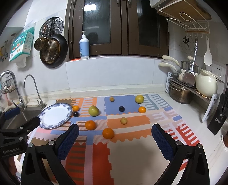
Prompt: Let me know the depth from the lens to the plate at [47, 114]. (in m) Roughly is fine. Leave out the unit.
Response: 0.38

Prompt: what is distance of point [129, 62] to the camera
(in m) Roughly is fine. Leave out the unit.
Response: 0.51

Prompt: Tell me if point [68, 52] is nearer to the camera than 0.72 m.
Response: Yep.

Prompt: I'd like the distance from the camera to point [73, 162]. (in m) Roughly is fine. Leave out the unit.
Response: 0.19

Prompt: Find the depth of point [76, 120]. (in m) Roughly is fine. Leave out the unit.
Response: 0.36

